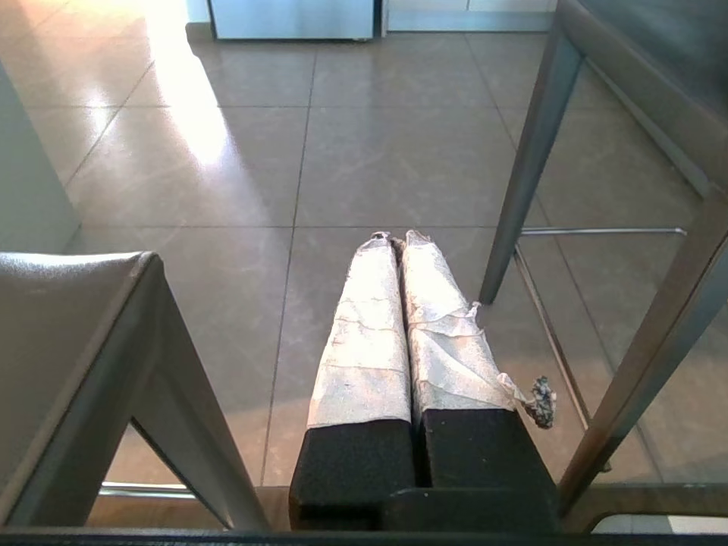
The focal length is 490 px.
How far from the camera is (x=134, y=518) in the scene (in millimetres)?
682

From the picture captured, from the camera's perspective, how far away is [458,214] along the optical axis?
1.178m

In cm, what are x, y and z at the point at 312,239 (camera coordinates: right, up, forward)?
(-11.6, 7.5, 109.9)

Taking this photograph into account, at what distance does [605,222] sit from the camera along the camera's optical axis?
117.5 centimetres

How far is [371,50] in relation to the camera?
186.6 centimetres

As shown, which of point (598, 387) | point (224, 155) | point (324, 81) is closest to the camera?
point (598, 387)

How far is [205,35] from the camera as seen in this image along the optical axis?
6.416 feet

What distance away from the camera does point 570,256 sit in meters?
1.077

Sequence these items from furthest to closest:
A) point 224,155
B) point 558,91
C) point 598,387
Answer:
point 224,155
point 598,387
point 558,91

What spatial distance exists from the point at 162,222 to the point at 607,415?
0.979 m

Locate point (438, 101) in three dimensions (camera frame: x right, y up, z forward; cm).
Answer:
(23.7, 54.4, 157.9)

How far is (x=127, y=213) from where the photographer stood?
3.767ft

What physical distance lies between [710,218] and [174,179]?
3.837 ft

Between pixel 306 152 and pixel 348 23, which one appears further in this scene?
pixel 348 23

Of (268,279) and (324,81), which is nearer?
(268,279)

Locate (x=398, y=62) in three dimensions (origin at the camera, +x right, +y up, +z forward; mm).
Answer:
(124, 761, 1791)

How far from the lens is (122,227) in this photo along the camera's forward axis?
3.649ft

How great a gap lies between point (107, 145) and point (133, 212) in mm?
343

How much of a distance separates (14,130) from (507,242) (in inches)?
36.31

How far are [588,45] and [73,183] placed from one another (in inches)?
47.29

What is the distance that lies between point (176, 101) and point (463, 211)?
0.993 metres

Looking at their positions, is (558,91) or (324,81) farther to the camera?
(324,81)

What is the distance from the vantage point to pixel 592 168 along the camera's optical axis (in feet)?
4.351
